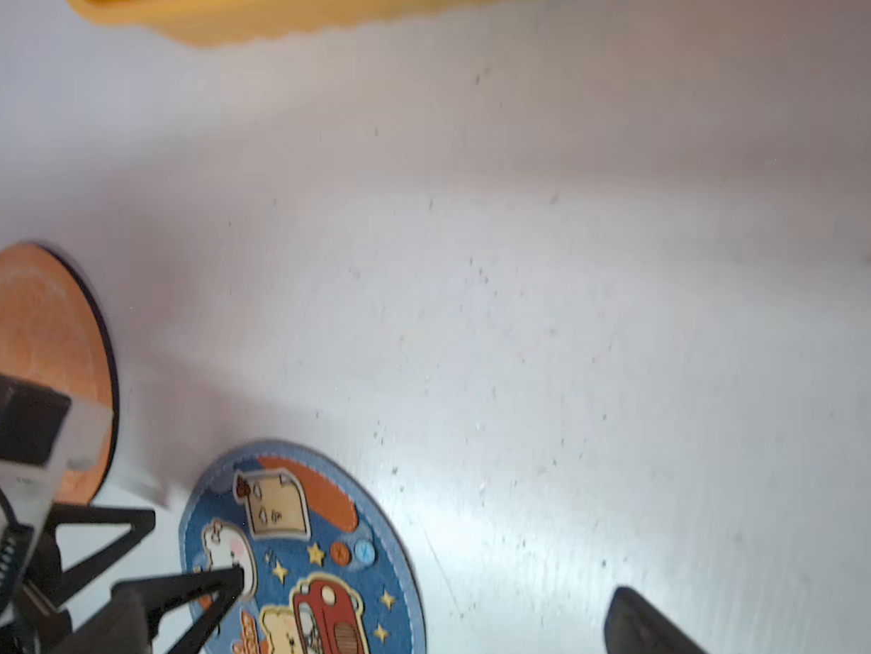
Does the end effector need a leftward or rightward shift to align with the blue cartoon coaster at (314, 652)? Return JSON.
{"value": "left"}
Would the gripper still be short of the blue cartoon coaster at (314, 652) after advancing 8 centimetres in the direction it points? Return JSON.
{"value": true}
Work out whether, in its camera frame, the gripper shifts up or down to point straight at the blue cartoon coaster at (314, 652). Return JSON.
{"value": "down"}
